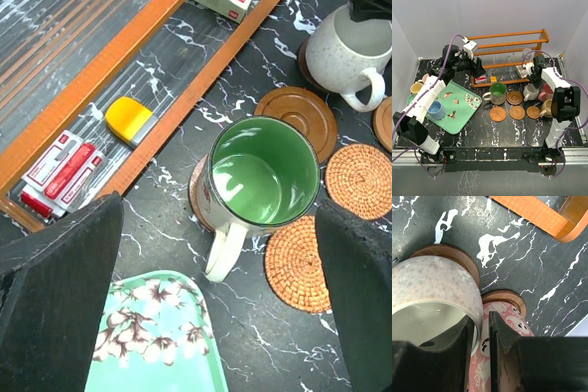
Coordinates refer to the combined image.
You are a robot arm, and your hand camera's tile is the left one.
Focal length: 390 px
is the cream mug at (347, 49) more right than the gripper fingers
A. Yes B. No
A
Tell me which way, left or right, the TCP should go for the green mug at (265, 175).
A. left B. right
B
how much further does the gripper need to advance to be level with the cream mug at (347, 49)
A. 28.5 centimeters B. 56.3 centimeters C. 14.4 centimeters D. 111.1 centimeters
A
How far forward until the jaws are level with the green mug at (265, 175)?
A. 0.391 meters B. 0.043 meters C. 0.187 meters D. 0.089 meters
C
